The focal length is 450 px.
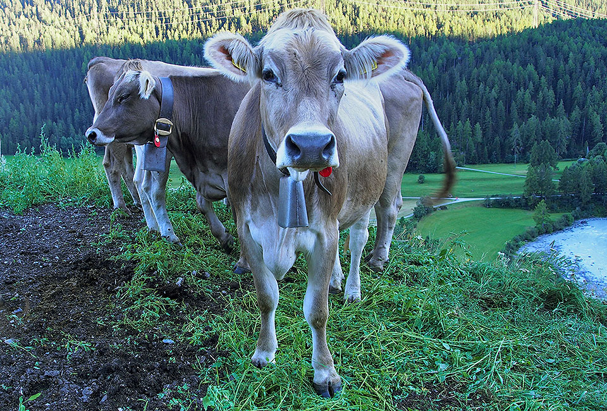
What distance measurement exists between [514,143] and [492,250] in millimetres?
3846

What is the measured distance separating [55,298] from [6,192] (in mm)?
3780

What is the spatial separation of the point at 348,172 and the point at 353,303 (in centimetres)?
130

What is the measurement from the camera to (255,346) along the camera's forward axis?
3.09 m

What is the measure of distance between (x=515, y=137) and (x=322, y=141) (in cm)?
905

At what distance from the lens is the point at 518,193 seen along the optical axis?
873cm

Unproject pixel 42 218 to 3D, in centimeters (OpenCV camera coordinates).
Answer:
(-328, 16, 562)

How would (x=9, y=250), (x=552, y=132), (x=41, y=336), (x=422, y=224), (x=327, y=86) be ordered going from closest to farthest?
(x=327, y=86) < (x=41, y=336) < (x=9, y=250) < (x=422, y=224) < (x=552, y=132)

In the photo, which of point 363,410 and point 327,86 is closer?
point 327,86

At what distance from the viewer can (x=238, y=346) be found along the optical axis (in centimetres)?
305

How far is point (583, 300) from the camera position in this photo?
4.34m

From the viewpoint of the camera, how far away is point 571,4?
36.7 feet

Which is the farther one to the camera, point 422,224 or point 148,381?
point 422,224

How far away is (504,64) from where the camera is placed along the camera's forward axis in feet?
33.2

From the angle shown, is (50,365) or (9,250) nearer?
(50,365)

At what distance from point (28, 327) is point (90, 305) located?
19.4 inches

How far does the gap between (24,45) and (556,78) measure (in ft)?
37.8

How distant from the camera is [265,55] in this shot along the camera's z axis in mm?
2230

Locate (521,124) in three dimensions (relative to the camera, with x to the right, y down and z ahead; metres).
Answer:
(4.72, -1.75, 9.69)

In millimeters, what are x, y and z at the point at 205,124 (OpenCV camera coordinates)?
(-990, -819, 4508)

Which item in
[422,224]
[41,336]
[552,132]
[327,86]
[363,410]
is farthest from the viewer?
[552,132]

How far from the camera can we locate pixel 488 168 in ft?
30.0

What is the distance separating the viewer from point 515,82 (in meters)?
9.94
